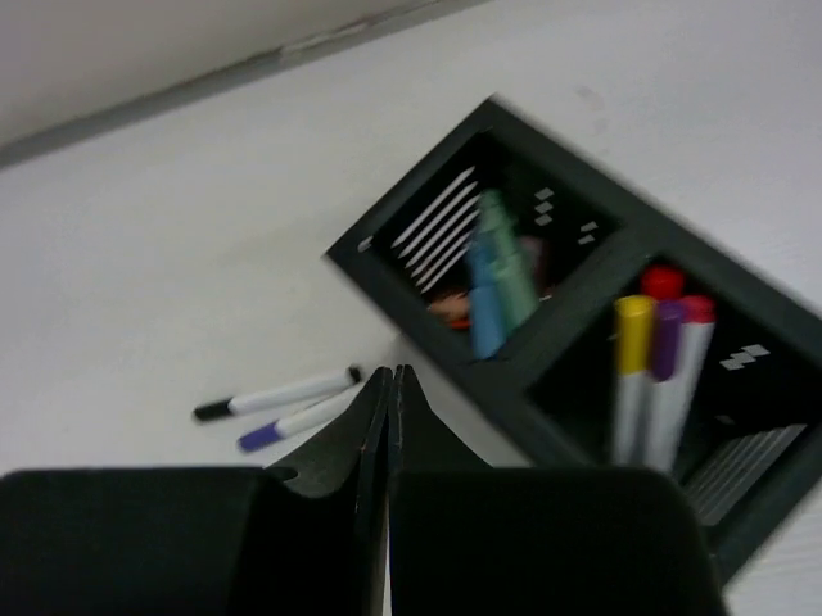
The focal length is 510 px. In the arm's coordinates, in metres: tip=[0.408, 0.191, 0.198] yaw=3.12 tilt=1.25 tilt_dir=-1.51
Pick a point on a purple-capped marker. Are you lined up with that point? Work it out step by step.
Purple-capped marker: at (669, 315)
Spot straight below the gripper: (477, 443)
Offset right in the image ≈ 0.088 m
Offset up in the image ≈ 0.028 m
Image right, in the arm's axes = (cos(yaw), sin(yaw)) = (cos(3.12), sin(3.12)) = (-1.000, 0.022)
Image up, in the arm's axes = (-sin(yaw), cos(yaw)) = (-0.022, -1.000)
Move = offset right × image right + offset up × image up = 0.088 × (-1.000, 0.022) + 0.028 × (-0.022, -1.000) = (-0.089, -0.026) m
Goal = tip + move = (0.408, 0.191) + (-0.089, -0.026) = (0.319, 0.165) m
Distance to move = √((-0.089)² + (-0.026)²) = 0.093 m
Lined up (within 0.02 m)? 0.093 ≥ 0.02, so no
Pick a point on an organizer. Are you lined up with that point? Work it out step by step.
Organizer: at (749, 461)
Spot straight below the gripper: (477, 443)
Offset right in the image ≈ 0.117 m
Offset up in the image ≈ -0.020 m
Image right, in the arm's axes = (cos(yaw), sin(yaw)) = (cos(3.12), sin(3.12)) = (-1.000, 0.022)
Image up, in the arm's axes = (-sin(yaw), cos(yaw)) = (-0.022, -1.000)
Move = offset right × image right + offset up × image up = 0.117 × (-1.000, 0.022) + (-0.020) × (-0.022, -1.000) = (-0.117, 0.023) m
Goal = tip + move = (0.408, 0.191) + (-0.117, 0.023) = (0.291, 0.214) m
Distance to move = √((-0.117)² + 0.023²) = 0.119 m
Lined up (within 0.02 m)? 0.119 ≥ 0.02, so no
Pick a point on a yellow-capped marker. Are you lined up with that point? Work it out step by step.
Yellow-capped marker: at (635, 308)
Spot straight below the gripper: (477, 443)
Offset right in the image ≈ 0.077 m
Offset up in the image ≈ 0.032 m
Image right, in the arm's axes = (cos(yaw), sin(yaw)) = (cos(3.12), sin(3.12)) = (-1.000, 0.022)
Image up, in the arm's axes = (-sin(yaw), cos(yaw)) = (-0.022, -1.000)
Move = offset right × image right + offset up × image up = 0.077 × (-1.000, 0.022) + 0.032 × (-0.022, -1.000) = (-0.078, -0.030) m
Goal = tip + move = (0.408, 0.191) + (-0.078, -0.030) = (0.330, 0.161) m
Distance to move = √((-0.078)² + (-0.030)²) = 0.084 m
Lined up (within 0.02 m)? 0.084 ≥ 0.02, so no
